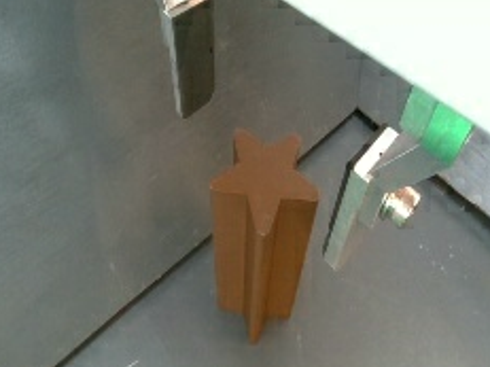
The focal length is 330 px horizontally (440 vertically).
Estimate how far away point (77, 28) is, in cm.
20.8
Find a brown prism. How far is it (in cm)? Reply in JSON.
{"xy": [264, 211], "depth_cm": 15.6}
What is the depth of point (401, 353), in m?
0.229
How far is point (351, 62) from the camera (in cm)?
32.3
